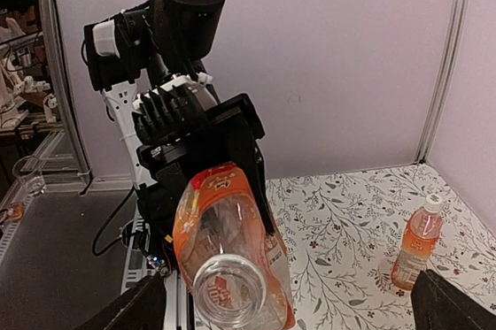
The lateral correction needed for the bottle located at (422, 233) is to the right.
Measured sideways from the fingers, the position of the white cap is two hundred forty millimetres right.
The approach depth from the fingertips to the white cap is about two hundred eighty-nine millimetres.
